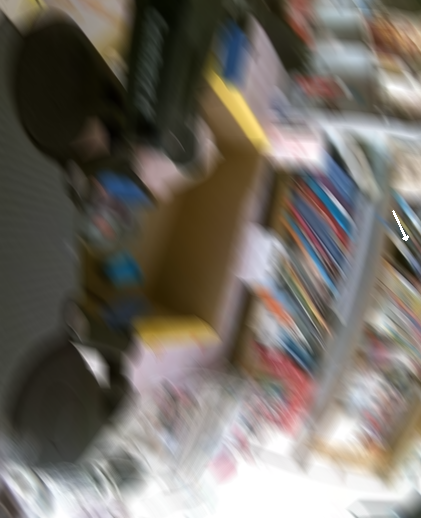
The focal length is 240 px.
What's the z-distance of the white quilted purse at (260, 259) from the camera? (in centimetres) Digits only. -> 51.5
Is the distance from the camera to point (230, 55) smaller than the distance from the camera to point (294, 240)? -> yes
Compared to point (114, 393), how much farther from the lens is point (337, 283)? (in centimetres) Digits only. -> 47.9
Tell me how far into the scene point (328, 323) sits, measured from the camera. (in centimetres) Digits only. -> 57.0
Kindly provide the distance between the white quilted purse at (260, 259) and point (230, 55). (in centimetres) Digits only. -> 42.9
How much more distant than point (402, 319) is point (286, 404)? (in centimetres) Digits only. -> 14.1
